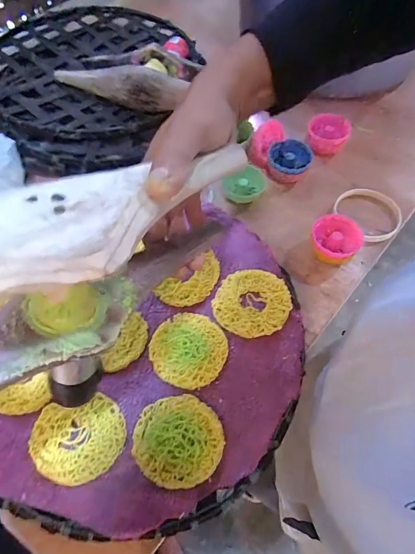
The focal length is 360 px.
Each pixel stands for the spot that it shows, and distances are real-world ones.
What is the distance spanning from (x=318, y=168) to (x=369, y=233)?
135mm

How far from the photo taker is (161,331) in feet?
1.225

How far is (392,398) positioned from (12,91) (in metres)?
0.677

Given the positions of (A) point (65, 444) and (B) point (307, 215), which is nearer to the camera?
(A) point (65, 444)

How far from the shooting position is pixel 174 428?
31.7 cm

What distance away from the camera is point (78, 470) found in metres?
0.305

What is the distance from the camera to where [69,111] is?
580 millimetres

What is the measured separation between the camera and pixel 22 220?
15.5 cm

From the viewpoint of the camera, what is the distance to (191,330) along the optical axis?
374 millimetres

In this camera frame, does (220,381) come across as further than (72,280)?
Yes

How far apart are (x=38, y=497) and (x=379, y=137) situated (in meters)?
0.666

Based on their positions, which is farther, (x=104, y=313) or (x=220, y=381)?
(x=220, y=381)

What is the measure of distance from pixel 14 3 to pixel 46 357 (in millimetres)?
952

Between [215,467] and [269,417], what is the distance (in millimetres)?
67

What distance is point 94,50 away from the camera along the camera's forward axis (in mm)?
666

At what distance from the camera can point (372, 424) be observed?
267mm

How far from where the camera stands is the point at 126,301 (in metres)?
0.232

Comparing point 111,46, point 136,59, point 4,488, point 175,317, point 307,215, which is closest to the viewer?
point 4,488

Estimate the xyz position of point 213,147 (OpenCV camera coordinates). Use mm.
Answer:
(4, -81, 234)

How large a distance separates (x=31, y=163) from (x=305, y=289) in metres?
0.427

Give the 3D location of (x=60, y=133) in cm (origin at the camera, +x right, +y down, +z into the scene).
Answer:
(-21.9, -21.1, 54.6)

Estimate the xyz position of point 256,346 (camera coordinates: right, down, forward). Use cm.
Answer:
(5.0, 7.3, 36.8)

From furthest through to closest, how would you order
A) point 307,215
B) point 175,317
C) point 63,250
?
point 307,215, point 175,317, point 63,250
